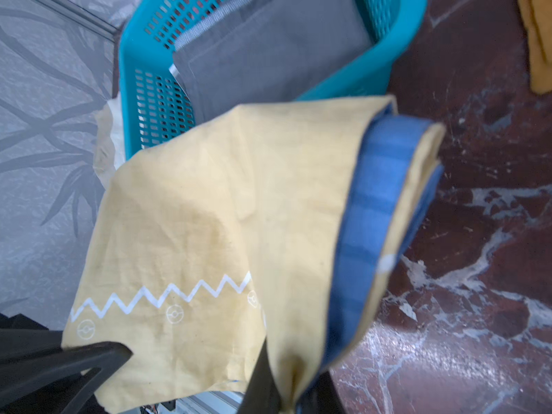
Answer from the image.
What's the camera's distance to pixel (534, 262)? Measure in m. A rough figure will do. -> about 0.16 m
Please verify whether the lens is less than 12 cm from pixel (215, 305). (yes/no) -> no
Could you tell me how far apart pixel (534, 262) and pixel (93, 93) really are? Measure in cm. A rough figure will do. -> about 95 cm
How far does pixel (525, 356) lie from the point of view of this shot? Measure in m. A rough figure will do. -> about 0.16 m
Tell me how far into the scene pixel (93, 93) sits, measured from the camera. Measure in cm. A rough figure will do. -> about 70 cm
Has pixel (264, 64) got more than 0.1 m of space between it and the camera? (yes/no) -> yes
